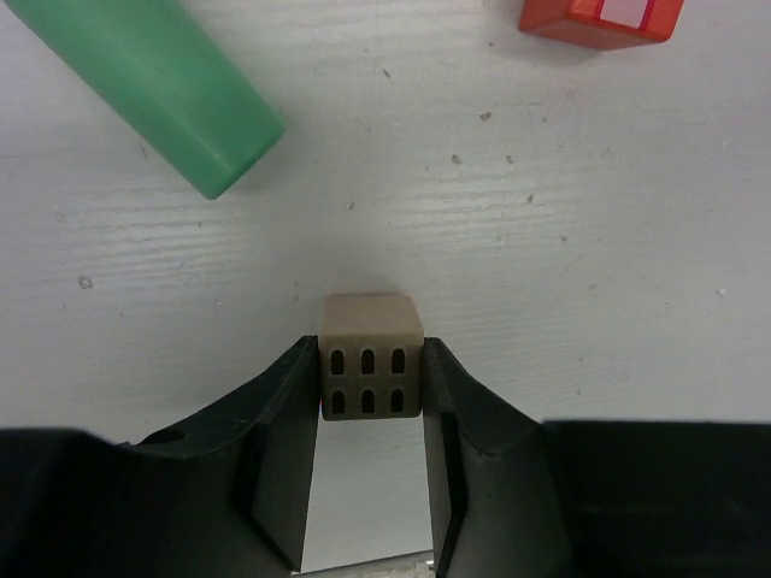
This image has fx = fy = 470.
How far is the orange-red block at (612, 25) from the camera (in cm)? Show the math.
Physical size ≈ 4.0 cm
Opposite edges: (519, 25), (675, 25)
Size in pixels = 675 − 519 = 156 px
Distance = focal length × physical size ÷ size in pixels = 470 × 4.0 ÷ 156 = 12.1 cm
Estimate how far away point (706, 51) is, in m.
0.149
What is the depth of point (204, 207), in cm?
14.0
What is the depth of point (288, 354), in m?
0.127
